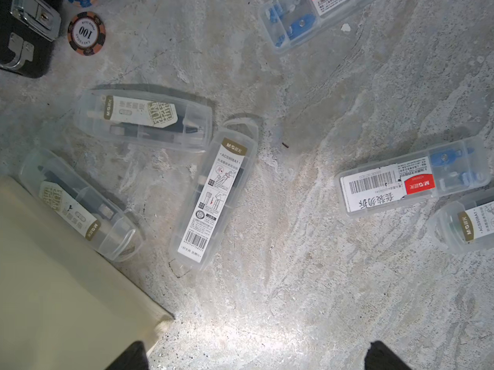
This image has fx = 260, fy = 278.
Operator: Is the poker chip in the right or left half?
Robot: left
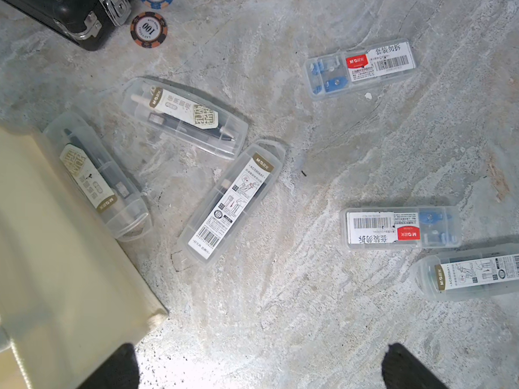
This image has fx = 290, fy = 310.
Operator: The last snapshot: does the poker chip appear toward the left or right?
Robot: left
